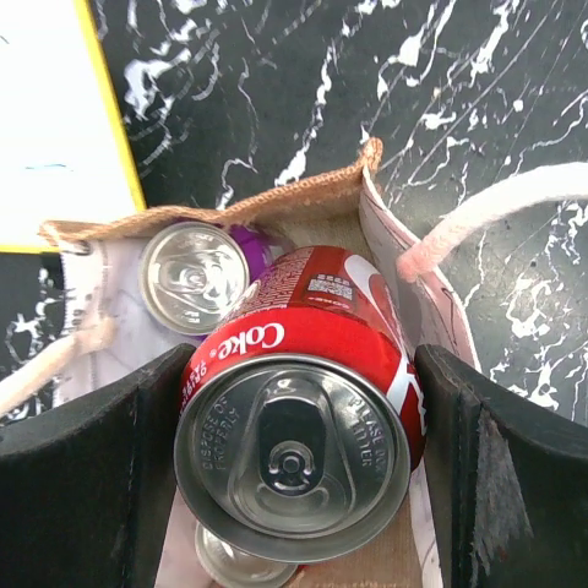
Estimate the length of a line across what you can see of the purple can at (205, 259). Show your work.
Physical span ≈ 5.8 cm
Opposite edges: (153, 315), (236, 227)
Apparent span = √((236 - 153)² + (315 - 227)²) = 121 px
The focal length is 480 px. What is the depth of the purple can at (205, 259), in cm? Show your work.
Depth = focal length · physical span / apparent span = 480 · 5.8 / 121 = 23.0 cm
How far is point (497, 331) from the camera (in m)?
0.328
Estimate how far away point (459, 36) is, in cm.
31.5
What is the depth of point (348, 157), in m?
0.328
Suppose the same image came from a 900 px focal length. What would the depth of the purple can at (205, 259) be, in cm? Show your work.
Depth = focal length · physical span / apparent span = 900 · 5.8 / 121 = 43.1 cm
